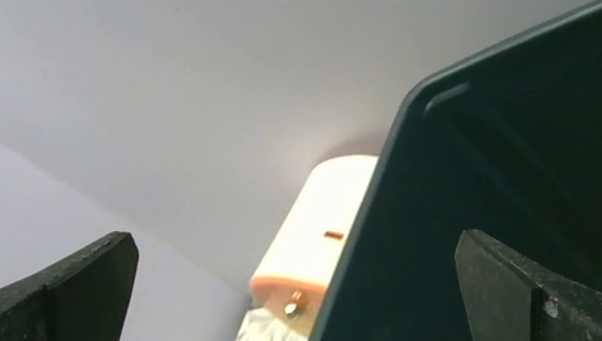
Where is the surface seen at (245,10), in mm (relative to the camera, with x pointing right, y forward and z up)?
(-54, 538, 156)

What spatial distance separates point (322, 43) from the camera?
0.539 m

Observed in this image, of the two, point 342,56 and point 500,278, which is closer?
point 500,278

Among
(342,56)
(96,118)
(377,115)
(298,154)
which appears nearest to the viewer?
(342,56)

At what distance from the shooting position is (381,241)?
352 mm

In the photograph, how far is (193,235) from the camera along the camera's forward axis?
1013 mm

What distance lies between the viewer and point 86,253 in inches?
4.97

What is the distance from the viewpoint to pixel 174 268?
1.089 m

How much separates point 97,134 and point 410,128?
58.2 cm

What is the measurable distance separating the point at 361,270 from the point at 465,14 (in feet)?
0.826

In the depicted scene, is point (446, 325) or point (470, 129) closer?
point (446, 325)

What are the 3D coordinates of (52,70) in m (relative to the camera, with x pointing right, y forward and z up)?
(-0.328, 0.731, 0.133)

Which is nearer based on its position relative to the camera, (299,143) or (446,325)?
(446,325)

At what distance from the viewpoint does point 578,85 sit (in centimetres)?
34.2

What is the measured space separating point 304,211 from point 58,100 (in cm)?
41.3

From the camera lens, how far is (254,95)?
63.6 cm

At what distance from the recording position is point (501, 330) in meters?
0.113

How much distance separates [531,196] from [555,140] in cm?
6.1

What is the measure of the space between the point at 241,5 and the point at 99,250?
44.4 cm

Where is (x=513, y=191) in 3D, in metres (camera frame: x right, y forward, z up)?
(0.169, 0.429, -0.016)

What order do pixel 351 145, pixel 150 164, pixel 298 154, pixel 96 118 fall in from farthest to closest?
pixel 150 164
pixel 96 118
pixel 298 154
pixel 351 145

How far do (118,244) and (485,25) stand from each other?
0.409 metres

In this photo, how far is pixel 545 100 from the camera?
362 mm
